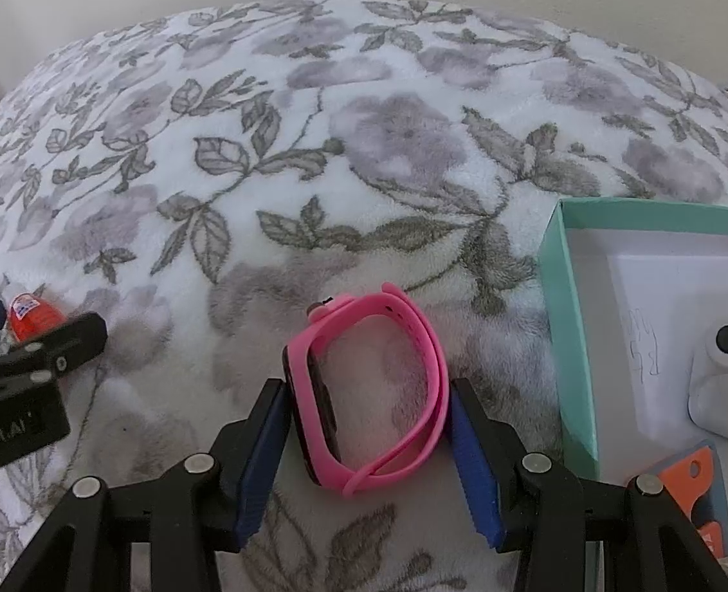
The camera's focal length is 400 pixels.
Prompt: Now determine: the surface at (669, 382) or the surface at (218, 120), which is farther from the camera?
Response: The surface at (218, 120).

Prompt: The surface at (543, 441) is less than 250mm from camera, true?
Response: Yes.

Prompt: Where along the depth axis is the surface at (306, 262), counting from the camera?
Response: 154mm.

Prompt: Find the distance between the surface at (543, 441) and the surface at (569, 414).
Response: 14mm.

